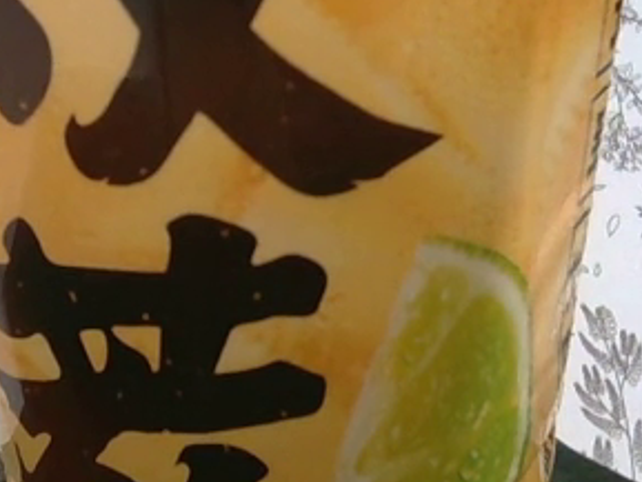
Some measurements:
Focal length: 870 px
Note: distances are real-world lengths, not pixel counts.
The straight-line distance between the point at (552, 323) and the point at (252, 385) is 1.0 in.
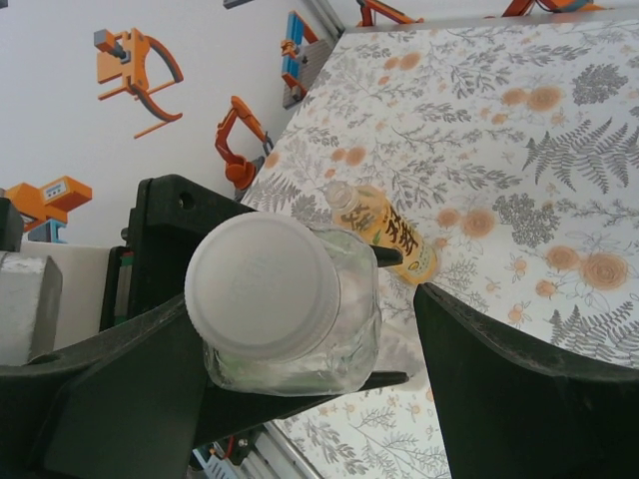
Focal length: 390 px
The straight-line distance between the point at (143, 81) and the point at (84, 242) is 12.3 in.
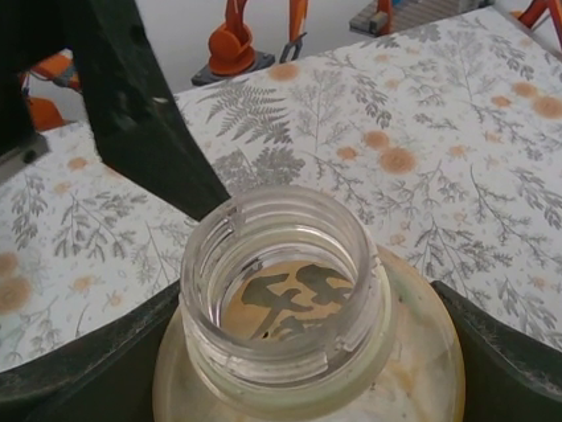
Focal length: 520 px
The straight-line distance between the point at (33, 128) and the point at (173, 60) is 21.7 in.
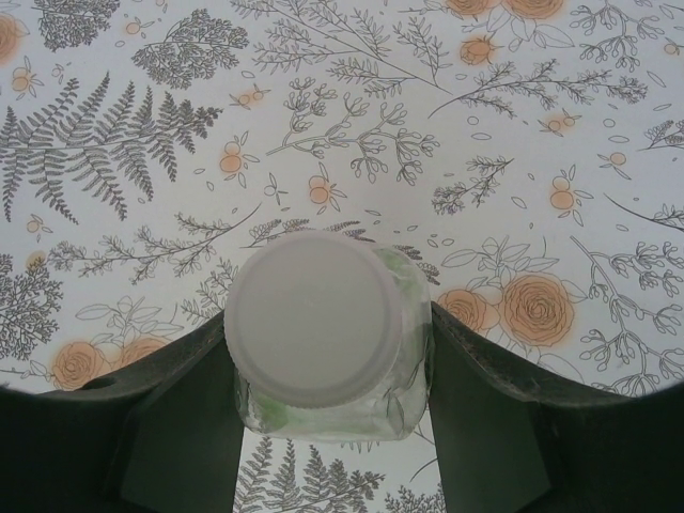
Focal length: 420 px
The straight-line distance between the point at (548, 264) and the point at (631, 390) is 3.0 in.
